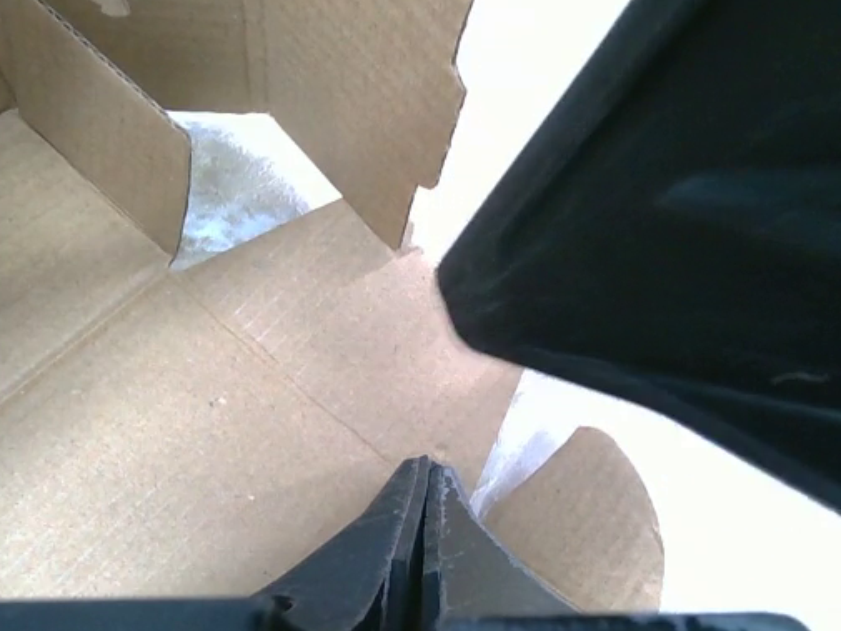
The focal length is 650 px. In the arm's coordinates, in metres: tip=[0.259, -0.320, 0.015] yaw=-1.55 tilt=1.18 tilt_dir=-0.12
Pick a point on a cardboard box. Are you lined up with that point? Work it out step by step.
Cardboard box: pixel (145, 430)
Where the gripper would land if lowered straight down: (429, 480)
Offset right in the picture ≈ -0.061 m
Offset up in the picture ≈ 0.007 m
Picture right, in the arm's axes = (cos(yaw), sin(yaw)) = (cos(-1.55), sin(-1.55)) = (0.021, -1.000)
Picture up, in the arm's axes = (-sin(yaw), cos(yaw)) = (1.000, 0.021)
Move = offset right × picture right + offset up × picture up = -0.061 × (0.021, -1.000) + 0.007 × (1.000, 0.021) = (0.006, 0.061) m
Target = tip + move = (0.259, -0.320) + (0.006, 0.061) = (0.265, -0.259) m
Distance to move = √(0.006² + 0.061²) = 0.061 m
Lined up (within 0.02 m)? 0.061 ≥ 0.02, so no
